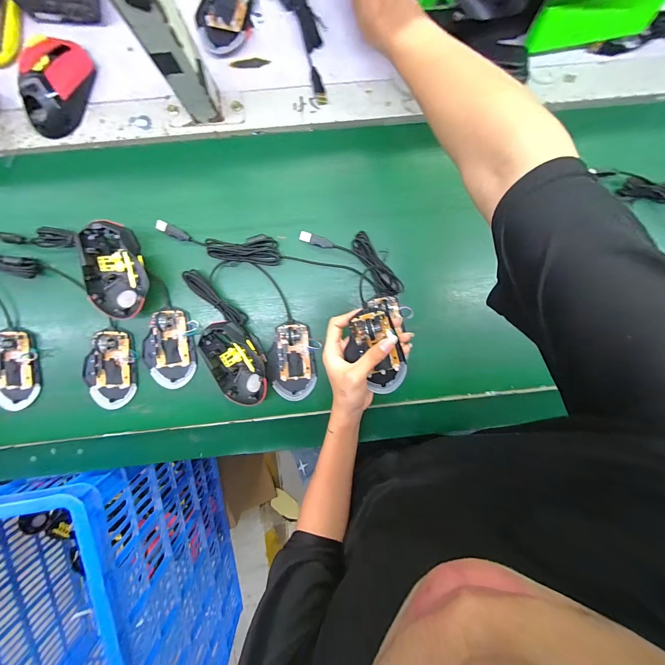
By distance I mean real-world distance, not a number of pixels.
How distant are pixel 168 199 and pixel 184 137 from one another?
8.02 inches

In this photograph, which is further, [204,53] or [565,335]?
[204,53]

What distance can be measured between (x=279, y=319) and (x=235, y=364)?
0.090 metres

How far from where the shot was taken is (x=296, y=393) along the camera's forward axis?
1.371 feet

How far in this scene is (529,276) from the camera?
20.8 centimetres

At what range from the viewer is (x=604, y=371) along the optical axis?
0.171 metres

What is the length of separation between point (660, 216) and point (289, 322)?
54.4 centimetres

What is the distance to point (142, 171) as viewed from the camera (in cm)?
51.4

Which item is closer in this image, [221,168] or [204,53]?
[204,53]

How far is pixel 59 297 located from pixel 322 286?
36.9cm

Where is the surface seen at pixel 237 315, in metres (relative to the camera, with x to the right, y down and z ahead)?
(-0.132, -0.023, 0.392)

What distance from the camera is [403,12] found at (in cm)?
30.1

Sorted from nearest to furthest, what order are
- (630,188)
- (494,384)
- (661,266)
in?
1. (661,266)
2. (630,188)
3. (494,384)

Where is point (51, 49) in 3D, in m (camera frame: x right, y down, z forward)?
(-0.345, -0.347, 0.344)

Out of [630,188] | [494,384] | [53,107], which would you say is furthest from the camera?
[494,384]

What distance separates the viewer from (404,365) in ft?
1.182

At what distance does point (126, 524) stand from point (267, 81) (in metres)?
0.685

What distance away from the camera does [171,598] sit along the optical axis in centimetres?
51.3

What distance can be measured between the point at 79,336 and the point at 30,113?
0.288 m

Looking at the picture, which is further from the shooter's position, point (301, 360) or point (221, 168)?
point (221, 168)

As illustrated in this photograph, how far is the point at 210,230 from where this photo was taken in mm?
602

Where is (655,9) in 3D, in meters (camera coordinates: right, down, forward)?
(0.399, -0.399, 0.347)

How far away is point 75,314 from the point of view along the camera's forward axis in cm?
40.0
